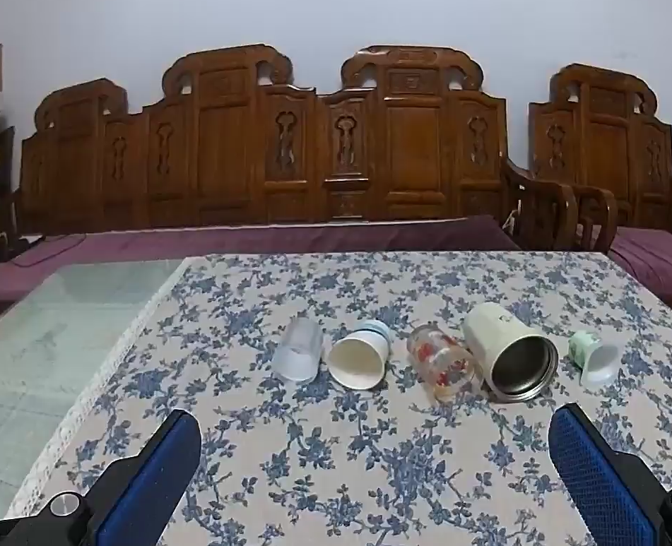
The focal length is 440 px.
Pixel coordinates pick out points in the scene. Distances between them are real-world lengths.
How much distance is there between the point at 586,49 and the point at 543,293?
130.6 centimetres

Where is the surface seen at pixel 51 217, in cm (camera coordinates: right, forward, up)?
(-128.5, 164.4, 25.9)

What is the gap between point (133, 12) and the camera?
144.1 centimetres

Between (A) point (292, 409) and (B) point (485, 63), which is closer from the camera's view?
(A) point (292, 409)

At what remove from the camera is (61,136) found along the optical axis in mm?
1583

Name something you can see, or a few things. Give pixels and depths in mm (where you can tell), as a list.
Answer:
- bare glass tabletop [44,346]
- small green cup [593,358]: 483 mm
- cream steel-lined mug [510,350]
- armchair [644,176]: 1450 mm
- frosted clear cup [297,350]
- flowered tablecloth [377,515]: 346 mm

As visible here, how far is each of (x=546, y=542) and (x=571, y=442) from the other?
0.308 meters

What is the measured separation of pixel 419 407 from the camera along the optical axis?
48.8 centimetres

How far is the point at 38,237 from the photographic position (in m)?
1.566

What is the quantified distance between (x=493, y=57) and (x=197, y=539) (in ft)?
5.592

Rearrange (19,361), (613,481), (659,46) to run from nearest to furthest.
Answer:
(613,481)
(19,361)
(659,46)

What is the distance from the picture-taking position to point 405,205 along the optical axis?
61.21 inches

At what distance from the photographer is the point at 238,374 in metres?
0.561

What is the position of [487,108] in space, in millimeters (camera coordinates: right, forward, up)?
(557, 1476, 624)

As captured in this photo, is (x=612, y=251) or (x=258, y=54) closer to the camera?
(x=612, y=251)

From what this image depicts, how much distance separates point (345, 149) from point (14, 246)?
1.417 m

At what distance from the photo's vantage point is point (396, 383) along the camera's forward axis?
0.530 m

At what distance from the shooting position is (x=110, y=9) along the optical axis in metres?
1.433
